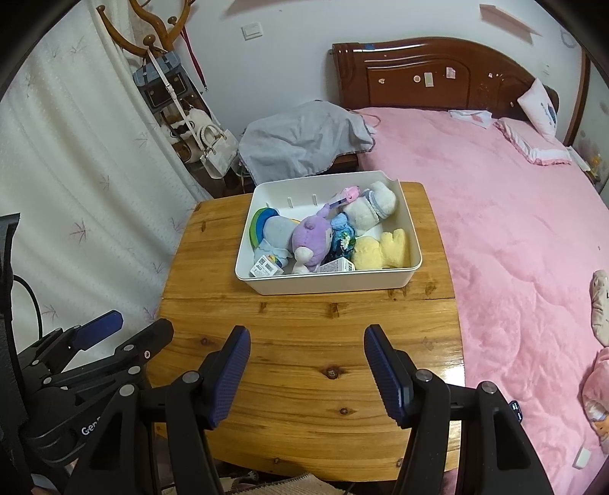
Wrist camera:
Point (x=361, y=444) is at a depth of 28.8 cm.
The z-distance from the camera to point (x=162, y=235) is 62.0 cm.
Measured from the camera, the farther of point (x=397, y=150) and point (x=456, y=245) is point (x=397, y=150).
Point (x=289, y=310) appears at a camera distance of 42.9 cm.
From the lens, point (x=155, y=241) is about 62.0 cm away.
